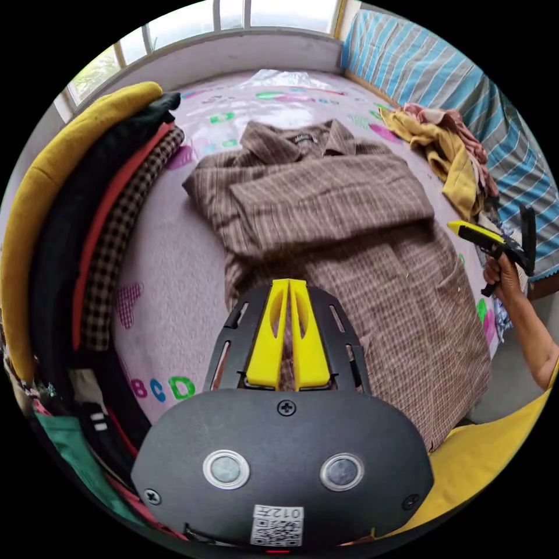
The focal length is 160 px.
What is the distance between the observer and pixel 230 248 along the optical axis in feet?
0.612

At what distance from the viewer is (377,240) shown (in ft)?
0.736

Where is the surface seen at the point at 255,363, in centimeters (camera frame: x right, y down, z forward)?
(-1.3, 3.5, 6.8)

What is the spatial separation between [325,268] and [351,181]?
0.521 ft

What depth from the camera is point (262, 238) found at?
7.00 inches

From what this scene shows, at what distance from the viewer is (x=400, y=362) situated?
0.186 meters

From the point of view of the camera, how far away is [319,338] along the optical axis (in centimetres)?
7.9

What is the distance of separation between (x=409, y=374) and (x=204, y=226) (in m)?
0.396

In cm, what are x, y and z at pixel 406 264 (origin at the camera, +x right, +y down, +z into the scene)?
(19.9, -3.2, 21.9)

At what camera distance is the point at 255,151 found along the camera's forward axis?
23.0cm

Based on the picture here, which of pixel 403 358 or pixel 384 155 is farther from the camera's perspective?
pixel 384 155

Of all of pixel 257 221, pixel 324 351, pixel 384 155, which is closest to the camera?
pixel 324 351

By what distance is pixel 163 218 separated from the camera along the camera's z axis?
231 millimetres

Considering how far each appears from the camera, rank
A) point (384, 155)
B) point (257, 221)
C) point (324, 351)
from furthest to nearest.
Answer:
point (384, 155) → point (257, 221) → point (324, 351)

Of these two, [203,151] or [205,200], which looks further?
[203,151]

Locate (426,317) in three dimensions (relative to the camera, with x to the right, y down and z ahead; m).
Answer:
(0.233, 0.053, 0.201)

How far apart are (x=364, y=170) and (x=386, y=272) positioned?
0.196 metres

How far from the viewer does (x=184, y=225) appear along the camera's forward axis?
231mm

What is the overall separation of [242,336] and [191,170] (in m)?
0.363

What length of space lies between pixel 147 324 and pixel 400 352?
0.382 meters

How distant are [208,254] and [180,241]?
0.193 ft

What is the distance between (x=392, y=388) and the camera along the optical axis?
176 millimetres
